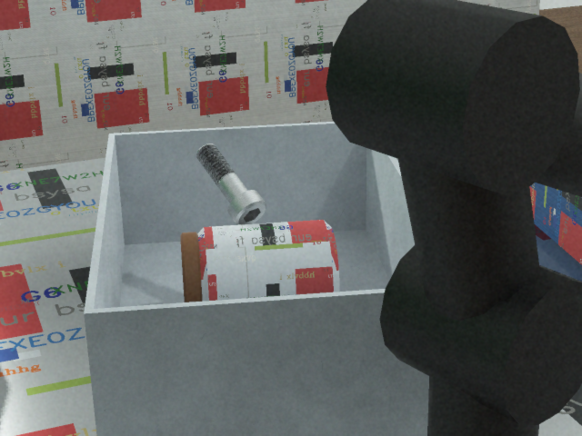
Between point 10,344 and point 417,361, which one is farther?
point 10,344

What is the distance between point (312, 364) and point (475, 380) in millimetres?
205

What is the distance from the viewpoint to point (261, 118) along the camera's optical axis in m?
1.60

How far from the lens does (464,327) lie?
52.2cm

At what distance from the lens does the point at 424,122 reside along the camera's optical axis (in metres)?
0.45

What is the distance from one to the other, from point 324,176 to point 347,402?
0.38 m

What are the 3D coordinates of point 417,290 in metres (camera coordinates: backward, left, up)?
(-0.548, -0.066, -0.038)

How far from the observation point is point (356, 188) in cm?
107.4

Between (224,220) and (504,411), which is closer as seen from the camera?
(504,411)

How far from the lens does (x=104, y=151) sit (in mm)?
1530

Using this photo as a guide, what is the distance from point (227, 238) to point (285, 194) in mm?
212

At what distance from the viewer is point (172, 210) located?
105.9cm

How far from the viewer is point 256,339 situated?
70.1 centimetres

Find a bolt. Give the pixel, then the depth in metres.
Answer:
(232, 187), 0.903 metres

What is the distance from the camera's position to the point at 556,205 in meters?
1.05

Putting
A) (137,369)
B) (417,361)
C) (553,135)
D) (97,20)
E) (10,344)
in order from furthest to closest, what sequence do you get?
(97,20) → (10,344) → (137,369) → (417,361) → (553,135)

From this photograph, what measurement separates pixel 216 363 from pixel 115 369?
6.7 centimetres

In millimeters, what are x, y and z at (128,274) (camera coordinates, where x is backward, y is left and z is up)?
(-1003, 155, -54)
